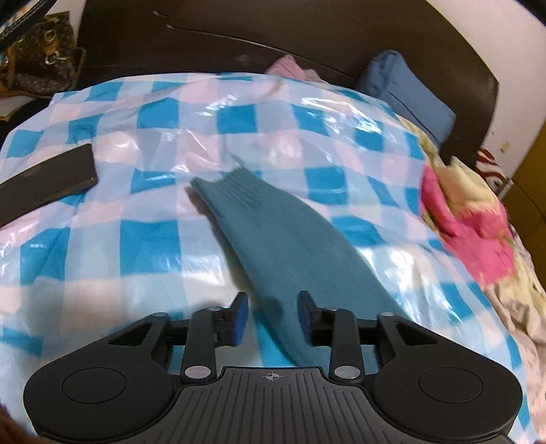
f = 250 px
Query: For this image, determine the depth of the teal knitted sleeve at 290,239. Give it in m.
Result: 0.242m
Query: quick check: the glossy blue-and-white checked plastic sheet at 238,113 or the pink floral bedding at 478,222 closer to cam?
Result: The glossy blue-and-white checked plastic sheet
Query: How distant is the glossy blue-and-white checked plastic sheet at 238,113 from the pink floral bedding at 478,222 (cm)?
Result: 55.8cm
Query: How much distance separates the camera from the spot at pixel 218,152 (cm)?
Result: 31.4cm
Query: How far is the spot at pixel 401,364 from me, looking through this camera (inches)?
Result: 2.2in
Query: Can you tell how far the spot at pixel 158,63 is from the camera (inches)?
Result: 17.9in
